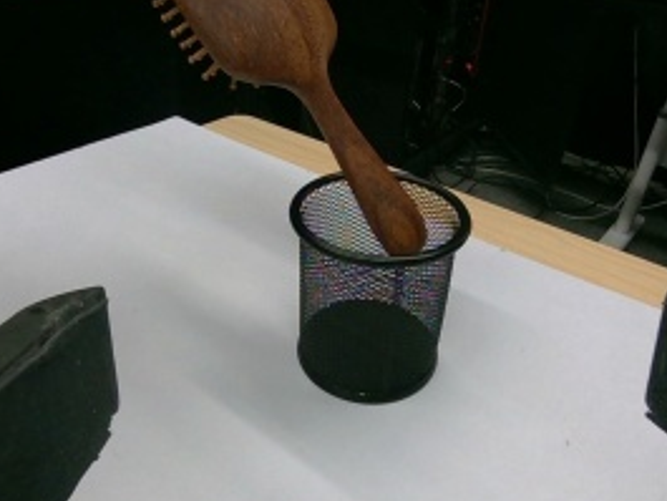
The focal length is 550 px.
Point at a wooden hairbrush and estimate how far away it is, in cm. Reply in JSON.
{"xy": [252, 18], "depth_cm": 24.6}
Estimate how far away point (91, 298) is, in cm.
7.9
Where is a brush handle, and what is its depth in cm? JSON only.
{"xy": [388, 207], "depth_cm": 27.5}
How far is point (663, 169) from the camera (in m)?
1.740
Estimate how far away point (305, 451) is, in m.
0.271
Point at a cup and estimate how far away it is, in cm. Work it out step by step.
Location: (371, 293)
Edge pixels: (300, 288), (446, 288)
Size in pixels = 446 − 300 = 146 px
True size ≈ 7.3 cm
Distance = focal length × true size ÷ size in pixels = 550 × 7.3 ÷ 146 = 27.5 cm
